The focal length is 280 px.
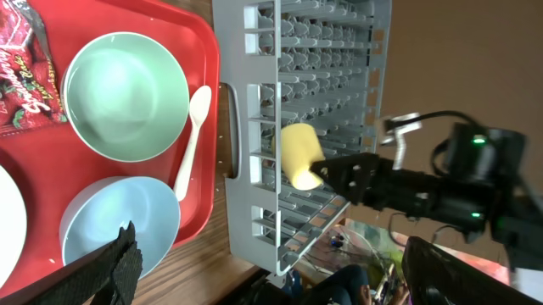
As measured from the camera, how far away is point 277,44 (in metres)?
0.330

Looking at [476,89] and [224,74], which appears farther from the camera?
[476,89]

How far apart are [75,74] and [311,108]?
1.303 feet

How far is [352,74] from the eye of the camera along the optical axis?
0.666 m

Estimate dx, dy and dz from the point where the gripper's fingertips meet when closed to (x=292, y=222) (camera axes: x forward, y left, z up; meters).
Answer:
(0.442, -0.040, -0.101)

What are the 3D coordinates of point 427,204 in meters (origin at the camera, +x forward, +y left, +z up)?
(0.331, -0.188, -0.062)

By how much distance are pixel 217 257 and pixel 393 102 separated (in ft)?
2.175

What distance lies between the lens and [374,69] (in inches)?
28.44

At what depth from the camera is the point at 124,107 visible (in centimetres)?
29.4

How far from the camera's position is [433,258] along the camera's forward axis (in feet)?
0.253

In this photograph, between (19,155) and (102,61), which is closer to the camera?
(19,155)

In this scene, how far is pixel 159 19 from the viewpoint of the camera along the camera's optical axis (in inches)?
12.16

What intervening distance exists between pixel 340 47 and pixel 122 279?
60.2cm

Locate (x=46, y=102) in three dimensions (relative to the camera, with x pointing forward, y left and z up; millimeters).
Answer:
(238, 198, 44)

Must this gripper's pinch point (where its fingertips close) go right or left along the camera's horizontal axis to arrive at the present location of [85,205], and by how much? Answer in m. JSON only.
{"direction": "left", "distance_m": 0.171}

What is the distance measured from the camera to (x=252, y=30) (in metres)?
0.344

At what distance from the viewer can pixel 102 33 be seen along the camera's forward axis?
265mm

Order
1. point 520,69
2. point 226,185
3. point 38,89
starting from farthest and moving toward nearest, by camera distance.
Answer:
point 520,69, point 226,185, point 38,89

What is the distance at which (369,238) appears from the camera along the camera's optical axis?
2418 millimetres

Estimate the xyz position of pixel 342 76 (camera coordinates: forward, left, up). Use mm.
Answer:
(626, -159, 175)

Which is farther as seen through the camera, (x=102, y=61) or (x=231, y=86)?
(x=231, y=86)

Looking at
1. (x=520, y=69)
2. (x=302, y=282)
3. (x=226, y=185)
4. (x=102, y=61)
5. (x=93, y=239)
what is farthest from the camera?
(x=302, y=282)

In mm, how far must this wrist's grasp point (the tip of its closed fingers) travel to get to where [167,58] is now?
250

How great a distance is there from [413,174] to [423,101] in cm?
52.9

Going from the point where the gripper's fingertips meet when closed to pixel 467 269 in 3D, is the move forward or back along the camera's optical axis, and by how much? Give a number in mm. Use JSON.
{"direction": "back", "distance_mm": 28}

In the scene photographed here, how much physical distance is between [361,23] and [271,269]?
0.563m

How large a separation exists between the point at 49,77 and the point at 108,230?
16.6cm
